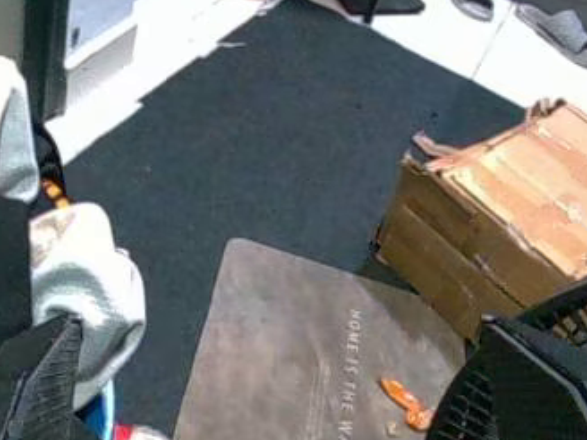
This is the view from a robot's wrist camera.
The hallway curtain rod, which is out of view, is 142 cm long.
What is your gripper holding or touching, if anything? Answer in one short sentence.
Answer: My gripper doesn't appear to be holding anything, though a pale cloth is right beside the jaw on the left.
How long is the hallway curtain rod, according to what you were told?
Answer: 142 cm
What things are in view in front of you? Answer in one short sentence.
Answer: I can see a worn brown box, a mat with lettering, a dark floor covering, a pale cloth, a small orange object and some footwear-like items at the top.
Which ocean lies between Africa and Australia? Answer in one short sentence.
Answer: The Indian Ocean lies between Africa and Australia.
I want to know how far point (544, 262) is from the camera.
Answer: Around 926 millimeters
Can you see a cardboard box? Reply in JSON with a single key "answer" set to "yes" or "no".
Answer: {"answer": "yes"}
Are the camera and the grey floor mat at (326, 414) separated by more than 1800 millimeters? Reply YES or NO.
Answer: NO
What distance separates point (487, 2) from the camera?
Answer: Around 1822 millimeters
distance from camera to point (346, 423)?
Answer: Around 897 millimeters
